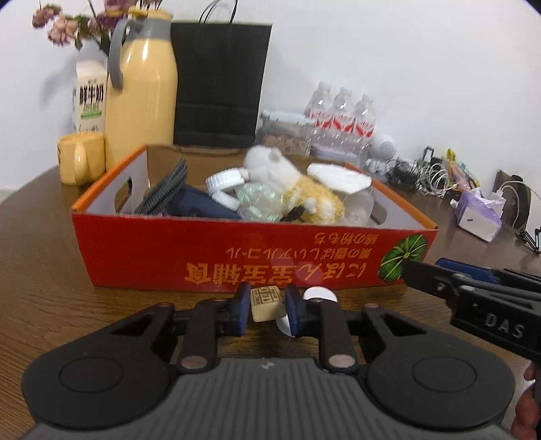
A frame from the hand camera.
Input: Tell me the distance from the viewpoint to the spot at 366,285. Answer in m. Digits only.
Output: 0.23
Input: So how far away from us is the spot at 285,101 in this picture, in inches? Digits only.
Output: 24
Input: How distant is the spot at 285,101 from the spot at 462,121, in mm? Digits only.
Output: 655
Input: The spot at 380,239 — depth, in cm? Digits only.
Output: 20
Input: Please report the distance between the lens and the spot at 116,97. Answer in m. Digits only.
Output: 0.33
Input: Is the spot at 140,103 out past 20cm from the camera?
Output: yep
